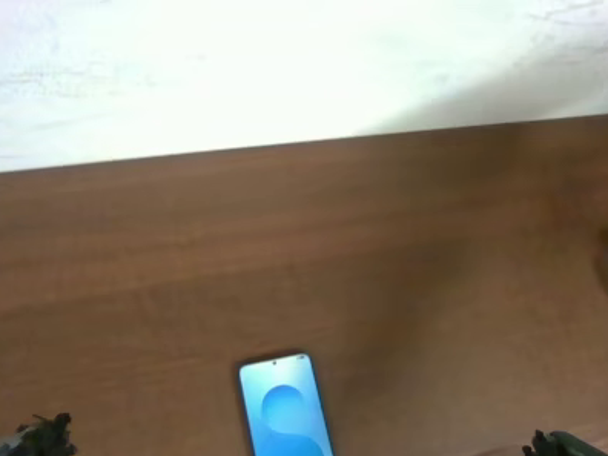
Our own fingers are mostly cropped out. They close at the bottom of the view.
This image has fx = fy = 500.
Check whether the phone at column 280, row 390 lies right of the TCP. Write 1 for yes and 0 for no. 0
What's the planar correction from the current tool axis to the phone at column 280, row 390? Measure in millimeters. 29 mm to the left, 243 mm down.
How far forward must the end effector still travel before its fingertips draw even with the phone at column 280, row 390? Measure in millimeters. 320 mm.
